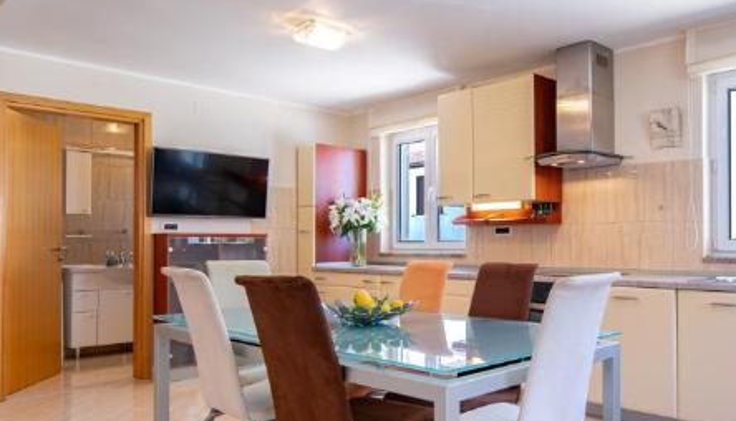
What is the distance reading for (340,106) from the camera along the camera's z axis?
6.25 meters

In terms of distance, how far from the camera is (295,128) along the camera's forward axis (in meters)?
6.15

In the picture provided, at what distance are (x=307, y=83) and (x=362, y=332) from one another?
3417 mm

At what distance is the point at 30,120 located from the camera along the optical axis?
5199mm

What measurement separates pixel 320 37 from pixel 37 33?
1833 mm

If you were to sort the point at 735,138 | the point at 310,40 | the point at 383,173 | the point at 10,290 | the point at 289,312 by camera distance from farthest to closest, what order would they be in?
the point at 383,173 → the point at 10,290 → the point at 310,40 → the point at 735,138 → the point at 289,312

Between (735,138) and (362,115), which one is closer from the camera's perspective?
(735,138)

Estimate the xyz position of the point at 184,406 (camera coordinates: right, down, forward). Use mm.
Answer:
(-1058, 1247, 4264)

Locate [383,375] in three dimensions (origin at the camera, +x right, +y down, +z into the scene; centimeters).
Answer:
(6, 45, 170)

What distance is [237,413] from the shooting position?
7.63ft

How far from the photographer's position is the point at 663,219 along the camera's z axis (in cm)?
345

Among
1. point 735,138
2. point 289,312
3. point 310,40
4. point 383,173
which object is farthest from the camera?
point 383,173

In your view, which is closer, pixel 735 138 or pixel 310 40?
pixel 735 138

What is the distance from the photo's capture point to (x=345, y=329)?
242 centimetres

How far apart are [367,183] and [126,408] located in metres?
2.76

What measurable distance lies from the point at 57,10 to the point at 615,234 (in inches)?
136

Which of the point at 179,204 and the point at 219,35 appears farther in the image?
the point at 179,204

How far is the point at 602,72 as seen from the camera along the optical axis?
3.77 m

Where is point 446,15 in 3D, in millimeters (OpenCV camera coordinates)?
(487, -1097, 3595)

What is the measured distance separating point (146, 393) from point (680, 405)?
3570 millimetres

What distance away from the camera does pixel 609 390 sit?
1956 mm

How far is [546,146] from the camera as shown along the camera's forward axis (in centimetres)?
398

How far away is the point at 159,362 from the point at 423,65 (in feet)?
8.92
